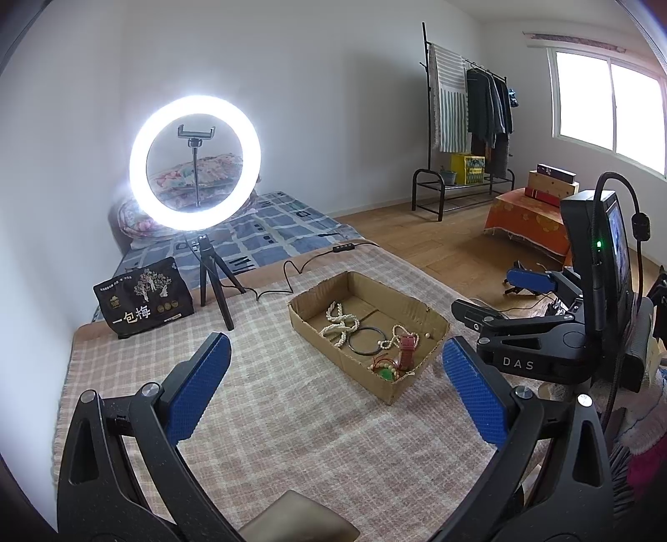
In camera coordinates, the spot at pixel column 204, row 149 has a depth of 54 inches.
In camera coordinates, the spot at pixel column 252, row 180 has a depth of 18 inches.
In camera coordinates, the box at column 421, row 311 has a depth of 18 inches.
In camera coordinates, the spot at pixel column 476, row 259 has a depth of 53 inches.
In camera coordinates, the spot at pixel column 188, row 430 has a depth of 3 inches.
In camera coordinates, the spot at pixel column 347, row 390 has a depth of 14 inches.
